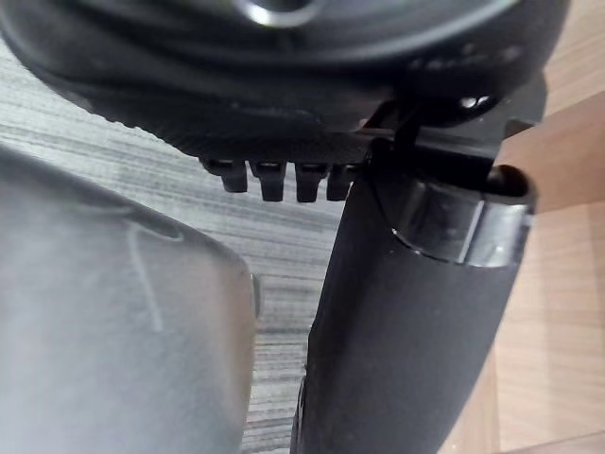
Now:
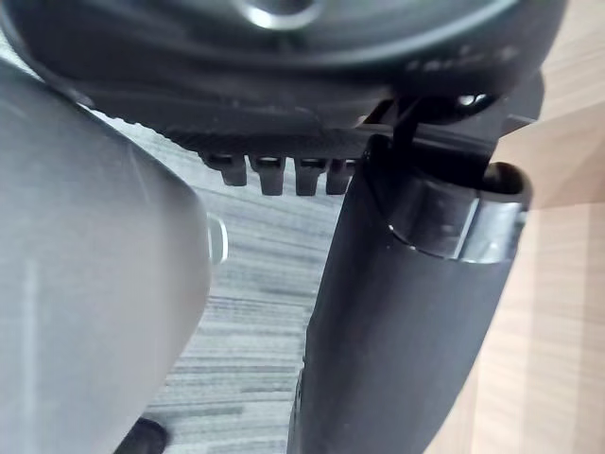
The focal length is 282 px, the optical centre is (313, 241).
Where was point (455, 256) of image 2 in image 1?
moved
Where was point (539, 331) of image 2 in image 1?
[557, 344]
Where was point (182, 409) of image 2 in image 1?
out of view
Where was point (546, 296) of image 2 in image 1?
[559, 305]
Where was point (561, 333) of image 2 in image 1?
[581, 344]
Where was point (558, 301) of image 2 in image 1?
[572, 309]
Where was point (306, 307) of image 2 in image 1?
[304, 345]
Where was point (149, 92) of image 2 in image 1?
on the gripper
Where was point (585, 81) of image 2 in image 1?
[581, 73]
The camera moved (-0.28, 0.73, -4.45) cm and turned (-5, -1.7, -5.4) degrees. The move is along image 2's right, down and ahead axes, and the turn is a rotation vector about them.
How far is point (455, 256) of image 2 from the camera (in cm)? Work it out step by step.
Same point in image 1: it moved, so can't triangulate
Depth by eye ≈ 4.0 cm
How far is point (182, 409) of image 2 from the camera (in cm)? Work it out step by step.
Same point in image 1: out of view, so can't triangulate
Depth by eye ≈ 48.3 cm
